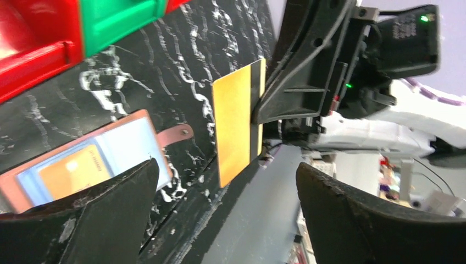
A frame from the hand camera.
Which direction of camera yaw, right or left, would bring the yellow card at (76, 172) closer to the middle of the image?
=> left
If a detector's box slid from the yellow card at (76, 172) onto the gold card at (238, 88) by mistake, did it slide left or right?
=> right
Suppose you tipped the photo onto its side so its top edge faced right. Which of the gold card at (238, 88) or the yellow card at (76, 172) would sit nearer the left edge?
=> the yellow card
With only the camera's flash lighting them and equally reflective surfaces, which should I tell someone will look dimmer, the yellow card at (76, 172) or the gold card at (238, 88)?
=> the yellow card
